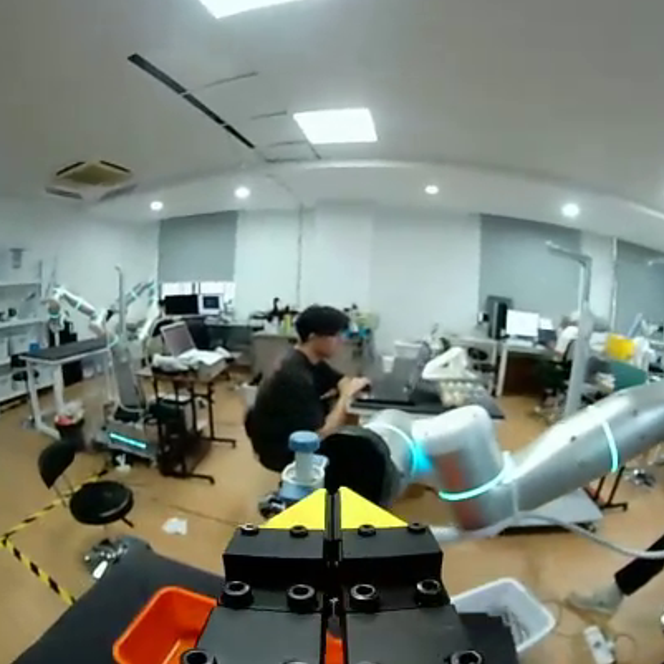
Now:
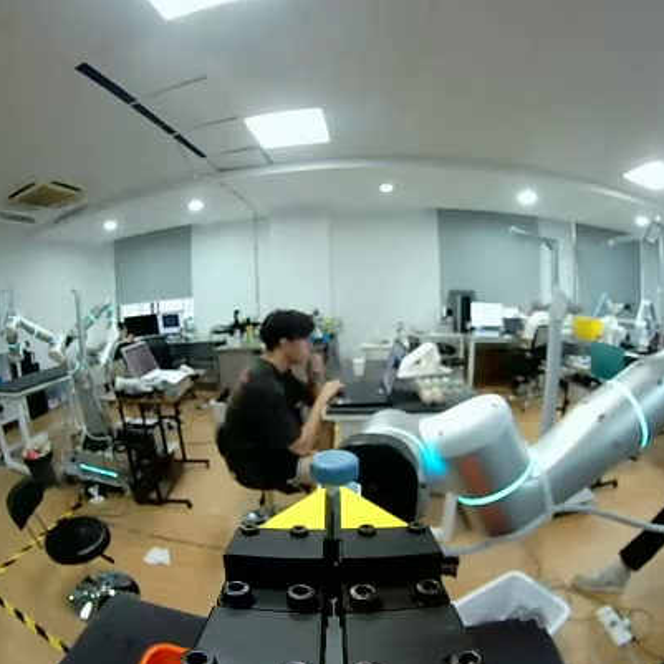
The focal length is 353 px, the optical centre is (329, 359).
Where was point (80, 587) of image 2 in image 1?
[96, 548]
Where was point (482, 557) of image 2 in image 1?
[483, 561]
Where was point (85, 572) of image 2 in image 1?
[104, 533]
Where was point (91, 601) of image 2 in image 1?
[107, 561]
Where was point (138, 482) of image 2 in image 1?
[164, 455]
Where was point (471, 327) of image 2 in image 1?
[505, 334]
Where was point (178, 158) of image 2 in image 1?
[227, 147]
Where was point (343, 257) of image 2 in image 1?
[385, 254]
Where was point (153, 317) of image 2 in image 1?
[193, 297]
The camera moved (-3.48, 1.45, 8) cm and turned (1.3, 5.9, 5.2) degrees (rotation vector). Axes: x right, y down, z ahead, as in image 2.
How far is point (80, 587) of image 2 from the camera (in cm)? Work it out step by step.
Same point in image 1: (96, 548)
Lens distortion: too large to triangulate
Estimated depth ≈ 108.3 cm
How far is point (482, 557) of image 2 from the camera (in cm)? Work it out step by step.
Same point in image 1: (483, 561)
Lens distortion: too large to triangulate
Estimated depth ≈ 141.0 cm
